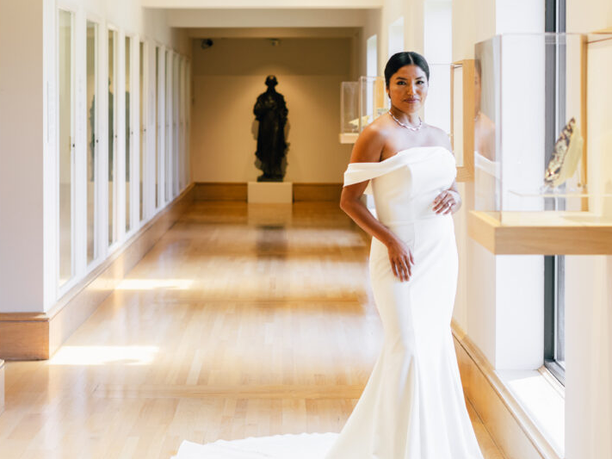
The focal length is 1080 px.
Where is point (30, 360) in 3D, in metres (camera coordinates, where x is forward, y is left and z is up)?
(6.75, 1.72, -0.82)

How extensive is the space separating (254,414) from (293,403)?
0.93ft

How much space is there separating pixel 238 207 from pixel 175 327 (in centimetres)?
1071

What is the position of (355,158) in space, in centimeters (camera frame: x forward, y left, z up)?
(417, -19, 28)

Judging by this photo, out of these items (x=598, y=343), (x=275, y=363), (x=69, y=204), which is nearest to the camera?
(x=598, y=343)

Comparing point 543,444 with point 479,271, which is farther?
point 479,271

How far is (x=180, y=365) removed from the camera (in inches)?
259

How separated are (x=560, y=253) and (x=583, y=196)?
0.20 m

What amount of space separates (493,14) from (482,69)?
1.91 meters

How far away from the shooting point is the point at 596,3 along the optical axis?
11.4 feet

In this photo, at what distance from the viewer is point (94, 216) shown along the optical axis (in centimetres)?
888

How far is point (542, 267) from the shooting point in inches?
205

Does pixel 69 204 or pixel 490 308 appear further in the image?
pixel 69 204

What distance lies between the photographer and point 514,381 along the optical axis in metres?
5.07

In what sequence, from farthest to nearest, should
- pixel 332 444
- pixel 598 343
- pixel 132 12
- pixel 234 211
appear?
pixel 234 211, pixel 132 12, pixel 332 444, pixel 598 343

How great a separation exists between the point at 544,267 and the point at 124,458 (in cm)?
217

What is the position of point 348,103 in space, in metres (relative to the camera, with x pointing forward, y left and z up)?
(9.48, -0.37, 1.11)

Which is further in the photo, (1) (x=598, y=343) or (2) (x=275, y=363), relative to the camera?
(2) (x=275, y=363)

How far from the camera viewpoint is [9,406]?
5.60 metres

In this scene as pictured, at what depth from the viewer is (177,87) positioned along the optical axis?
1669 centimetres

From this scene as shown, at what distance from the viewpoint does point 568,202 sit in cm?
311

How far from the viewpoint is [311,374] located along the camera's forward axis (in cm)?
638

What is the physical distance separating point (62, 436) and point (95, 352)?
1893mm
